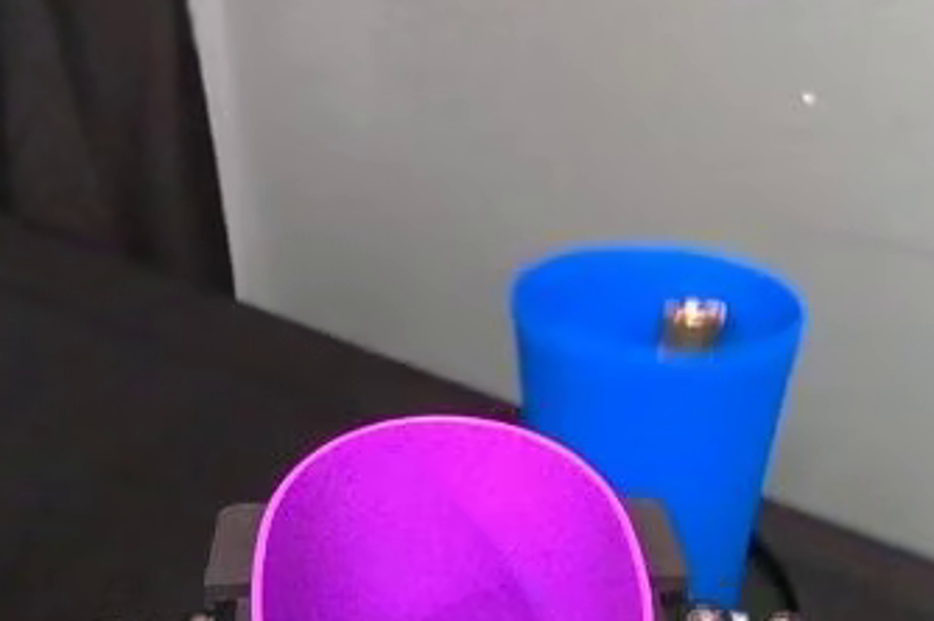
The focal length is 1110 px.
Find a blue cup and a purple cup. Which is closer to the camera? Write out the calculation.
Blue cup: at (675, 423), depth ~ 21.7 cm
Purple cup: at (451, 574), depth ~ 16.6 cm
Comparison: 16.6 < 21.7
Closer: purple cup
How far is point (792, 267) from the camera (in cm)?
70.7
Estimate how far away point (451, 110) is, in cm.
83.3
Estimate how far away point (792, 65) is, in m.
0.650
